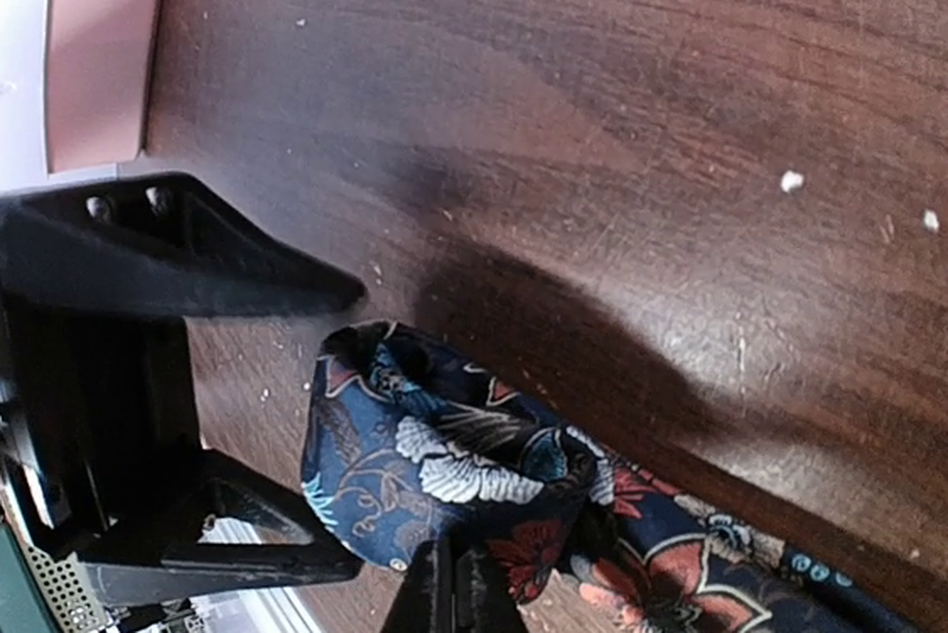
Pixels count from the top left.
Left/right offset of the patterned fabric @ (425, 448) with respect to the end effector in inches? Number only. Count right as positive.
Answer:
-0.2
If we only count the gripper's forward direction, how far is the patterned fabric from the fingertips in inches? Number only.
Answer:
0.4
Vertical misalignment, gripper frame, to the patterned fabric: how much and which way in inches? Number only. Positive means down.
Answer:
-0.8
